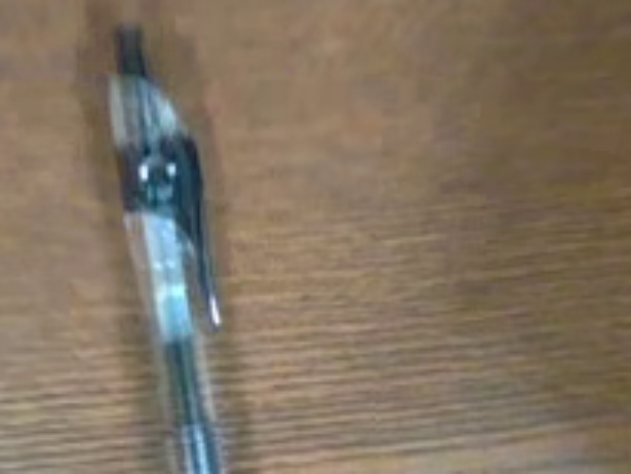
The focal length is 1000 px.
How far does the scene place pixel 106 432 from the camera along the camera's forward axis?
0.191 metres

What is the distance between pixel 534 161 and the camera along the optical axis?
7.48 inches

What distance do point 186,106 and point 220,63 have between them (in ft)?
0.033

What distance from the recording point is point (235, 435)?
193mm

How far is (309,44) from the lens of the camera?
0.605 feet

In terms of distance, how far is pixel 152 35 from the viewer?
18.2 centimetres

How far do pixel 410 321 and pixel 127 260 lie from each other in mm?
55

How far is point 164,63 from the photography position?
0.183m

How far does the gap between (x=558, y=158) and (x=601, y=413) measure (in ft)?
0.168

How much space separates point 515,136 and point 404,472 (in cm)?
6.8

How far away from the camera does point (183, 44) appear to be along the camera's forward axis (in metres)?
0.183

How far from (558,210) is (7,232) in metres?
0.104

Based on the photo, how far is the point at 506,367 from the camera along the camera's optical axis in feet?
0.640

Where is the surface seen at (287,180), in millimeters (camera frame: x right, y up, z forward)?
(-5, 11, 187)

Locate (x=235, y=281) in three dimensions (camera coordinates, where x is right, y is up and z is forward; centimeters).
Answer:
(-1.5, -0.9, 18.9)

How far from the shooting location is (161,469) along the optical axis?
19.3cm

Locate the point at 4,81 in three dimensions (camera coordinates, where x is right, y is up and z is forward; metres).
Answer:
(-0.057, 0.028, 0.182)
